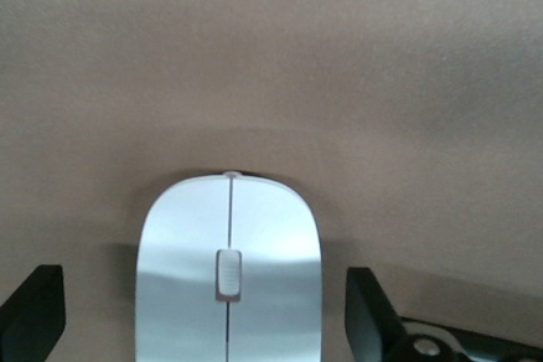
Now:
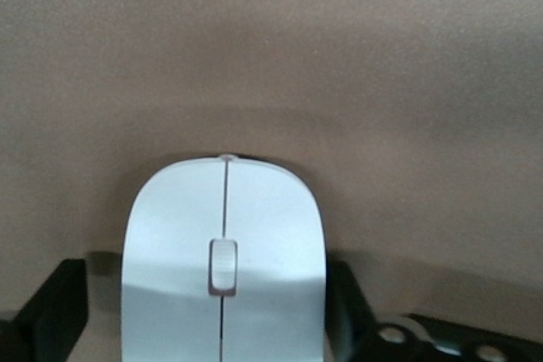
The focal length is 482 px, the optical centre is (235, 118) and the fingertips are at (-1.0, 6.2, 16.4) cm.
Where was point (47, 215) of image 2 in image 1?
[65, 227]
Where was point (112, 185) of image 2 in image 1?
[125, 200]
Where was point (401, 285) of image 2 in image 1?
[392, 291]
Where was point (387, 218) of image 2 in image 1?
[378, 229]
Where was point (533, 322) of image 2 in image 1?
[514, 324]
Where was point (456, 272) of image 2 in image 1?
[443, 278]
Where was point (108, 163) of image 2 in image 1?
[122, 179]
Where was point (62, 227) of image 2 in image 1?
[79, 239]
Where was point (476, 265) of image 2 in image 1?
[460, 272]
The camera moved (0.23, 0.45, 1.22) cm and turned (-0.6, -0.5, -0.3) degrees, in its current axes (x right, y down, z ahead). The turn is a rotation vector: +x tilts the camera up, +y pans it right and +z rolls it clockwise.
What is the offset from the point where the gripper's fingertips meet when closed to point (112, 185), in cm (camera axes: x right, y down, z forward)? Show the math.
Same point in image 1: (125, 200)
Lens distortion: small
Corrected for the turn = (125, 200) rotated by (0.6, 0.5, 0.3) degrees = (129, 194)
Shift in x = 129 - 112 = 17 px
Pixels from centre = 129 - 235 = -106 px
Depth = (focal length * move right - pixels from centre * move ahead) / shift = (482 * 0.23 - (-106) * 1.22) / 17 = (110.86 - (-129.32)) / 17 = 240.18 / 17 = 14.1 cm
Right of the camera = (x - centre x) * depth / focal length = (112 - 235) * 14.1 / 482 = -3.6 cm
Down from the camera = (y - centre y) * depth / focal length = (185 - 118) * 14.1 / 482 = 2.0 cm
Offset = (right, down, depth) - fingertips = (-3.6, 2.0, 14.1) - (-1.0, 6.2, 16.4) = (-2.6, -4.2, -2.3) cm
If I closed now, would that point be between the fingertips? no
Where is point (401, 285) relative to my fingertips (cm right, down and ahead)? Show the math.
Same point in image 1: (392, 291)
Lens distortion: small
Corrected for the turn = (392, 291) rotated by (0.6, 0.5, 0.3) degrees = (395, 287)
Shift in x = 395 - 401 = -6 px, too small to triangulate
Estimated depth ~ 14.9 cm
Right of the camera = (x - centre x) * depth / focal length = (401 - 235) * 14.9 / 482 = 5.1 cm
Down from the camera = (y - centre y) * depth / focal length = (285 - 118) * 14.9 / 482 = 5.2 cm
Offset = (right, down, depth) - fingertips = (5.1, 5.2, 14.9) - (-1.0, 6.2, 16.4) = (6.1, -1.0, -1.5) cm
If I closed now, would that point be between the fingertips? no
